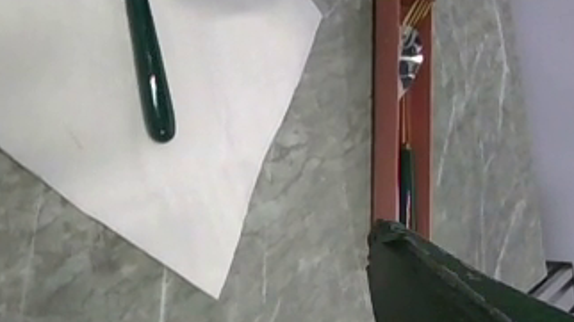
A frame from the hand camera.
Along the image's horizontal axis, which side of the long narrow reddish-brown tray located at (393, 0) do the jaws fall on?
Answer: left
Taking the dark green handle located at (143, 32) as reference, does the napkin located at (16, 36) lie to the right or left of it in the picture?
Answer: left
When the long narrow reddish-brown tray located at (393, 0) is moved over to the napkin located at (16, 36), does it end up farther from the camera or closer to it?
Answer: closer
